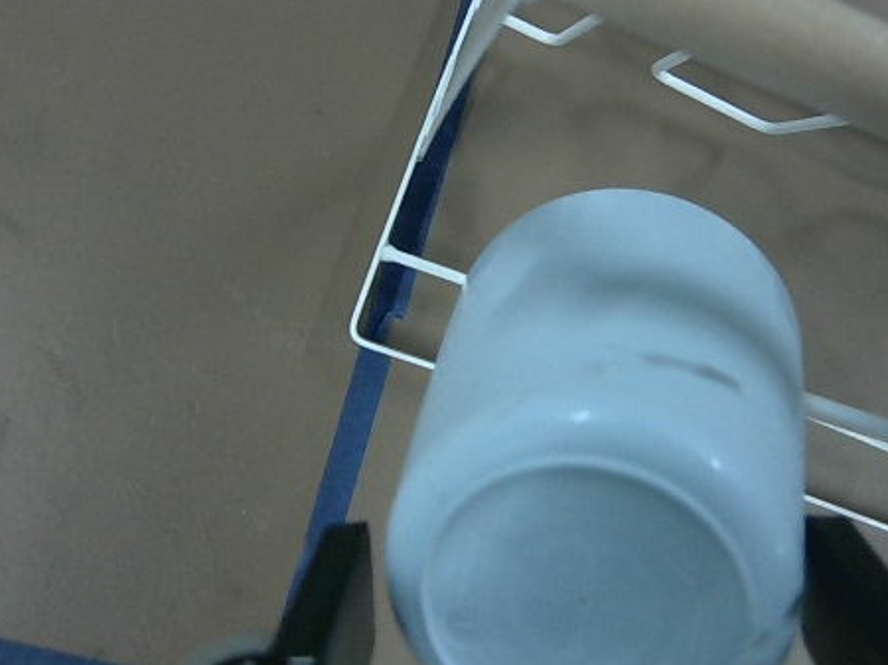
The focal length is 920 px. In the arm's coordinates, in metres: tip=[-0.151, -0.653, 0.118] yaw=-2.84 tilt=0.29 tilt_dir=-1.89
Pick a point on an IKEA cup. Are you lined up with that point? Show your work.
IKEA cup: pixel (598, 444)
Going straight down, the gripper lands at: (582, 557)
Gap right in the image ≈ -0.009 m
Gap up in the image ≈ 0.025 m
Image right, in the arm's axes = (cos(yaw), sin(yaw)) = (cos(-2.84), sin(-2.84)) = (-0.955, -0.297)
Image up, in the arm's axes = (-sin(yaw), cos(yaw)) = (0.297, -0.955)
Move = gap right · image right + gap up · image up = -0.009 · (-0.955, -0.297) + 0.025 · (0.297, -0.955) = (0.016, -0.021) m
Target = tip + move = (-0.151, -0.653) + (0.016, -0.021) = (-0.135, -0.674) m
Distance to move = √(0.016² + (-0.021)²) = 0.026 m
Lined up (within 0.02 m)? 0.026 ≥ 0.02, so no
